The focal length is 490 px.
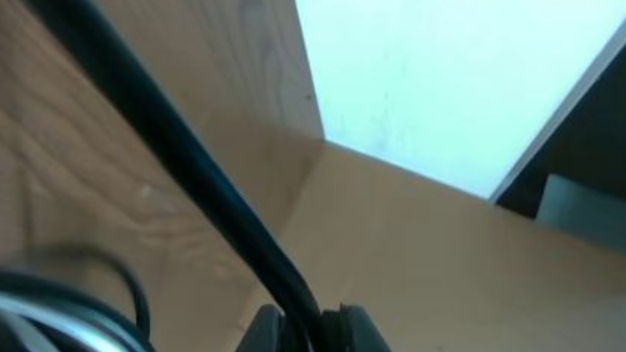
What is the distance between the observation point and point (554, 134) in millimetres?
717

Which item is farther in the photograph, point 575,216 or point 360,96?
point 575,216

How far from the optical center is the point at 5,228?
32.6cm

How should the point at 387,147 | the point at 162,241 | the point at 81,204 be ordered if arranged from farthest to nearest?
the point at 387,147
the point at 162,241
the point at 81,204

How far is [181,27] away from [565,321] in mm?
835

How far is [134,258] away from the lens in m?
0.50

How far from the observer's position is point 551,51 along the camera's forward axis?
1.728 feet

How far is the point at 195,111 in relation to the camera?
0.49 metres

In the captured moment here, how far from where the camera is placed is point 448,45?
1.915 feet

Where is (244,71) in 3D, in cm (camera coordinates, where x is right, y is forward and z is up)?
(-7.9, 56.4, 12.3)

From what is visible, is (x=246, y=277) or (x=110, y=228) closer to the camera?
(x=110, y=228)

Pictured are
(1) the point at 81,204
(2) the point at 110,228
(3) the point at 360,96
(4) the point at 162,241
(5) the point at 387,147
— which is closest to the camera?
(1) the point at 81,204

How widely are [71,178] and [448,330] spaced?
2.432 feet

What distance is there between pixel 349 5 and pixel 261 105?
17.2 centimetres

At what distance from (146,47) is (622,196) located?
0.81 metres

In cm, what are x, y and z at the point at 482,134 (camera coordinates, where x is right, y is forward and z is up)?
(26.6, 75.7, 6.6)

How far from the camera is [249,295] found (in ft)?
3.13

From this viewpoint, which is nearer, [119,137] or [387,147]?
[119,137]

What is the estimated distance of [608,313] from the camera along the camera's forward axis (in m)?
0.88

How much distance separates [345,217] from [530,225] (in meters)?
0.36

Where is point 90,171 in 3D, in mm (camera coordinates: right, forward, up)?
(-175, 382, 4)

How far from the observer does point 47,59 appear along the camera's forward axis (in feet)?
0.99

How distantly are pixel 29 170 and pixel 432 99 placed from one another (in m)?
0.55
